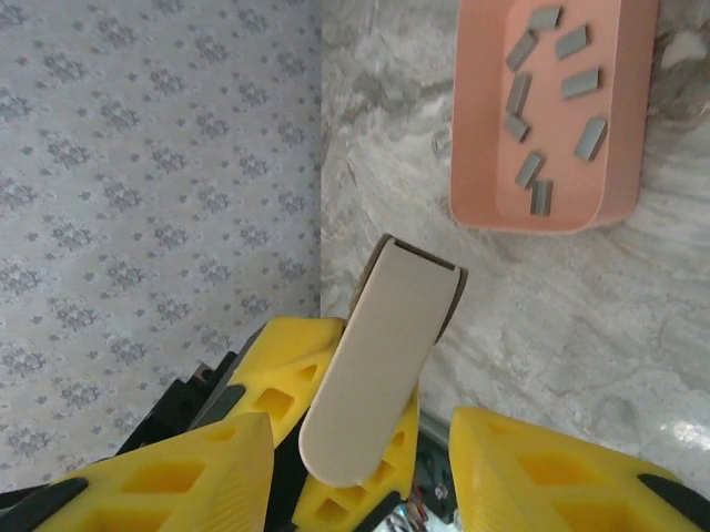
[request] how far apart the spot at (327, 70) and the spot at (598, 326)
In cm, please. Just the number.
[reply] 55.0
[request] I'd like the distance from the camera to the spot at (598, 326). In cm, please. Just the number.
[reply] 28.3
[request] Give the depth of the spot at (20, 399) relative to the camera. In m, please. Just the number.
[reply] 0.595
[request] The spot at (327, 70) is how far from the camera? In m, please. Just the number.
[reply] 0.663
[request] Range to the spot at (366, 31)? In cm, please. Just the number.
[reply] 54.9
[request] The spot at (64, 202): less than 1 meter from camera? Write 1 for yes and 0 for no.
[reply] 1
